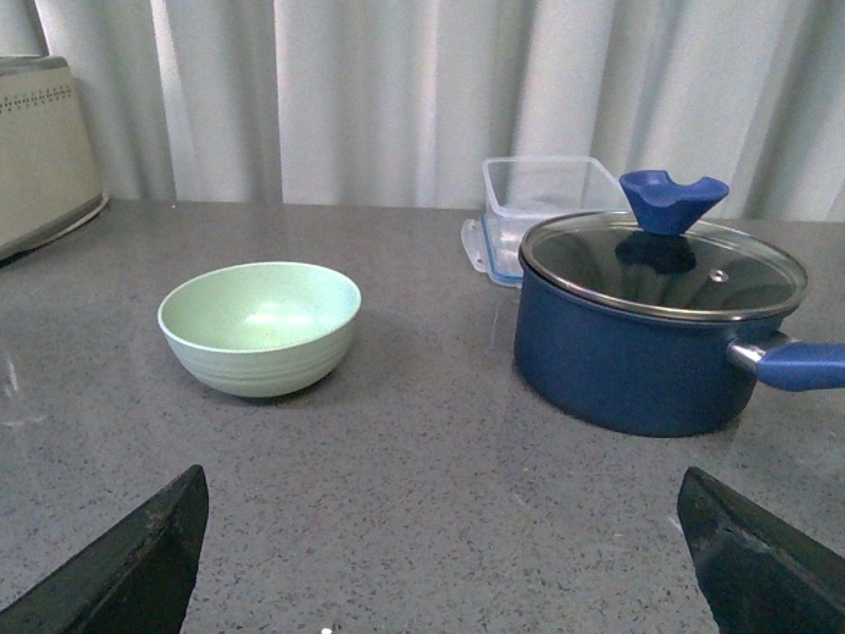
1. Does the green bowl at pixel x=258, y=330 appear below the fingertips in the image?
no
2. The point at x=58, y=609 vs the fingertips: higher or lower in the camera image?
lower
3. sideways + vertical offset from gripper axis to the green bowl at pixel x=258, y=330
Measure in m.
left: 0.107 metres, down: 0.138 metres
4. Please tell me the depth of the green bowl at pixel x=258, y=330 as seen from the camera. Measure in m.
0.444 metres
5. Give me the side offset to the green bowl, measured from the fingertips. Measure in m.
left: 0.107 metres
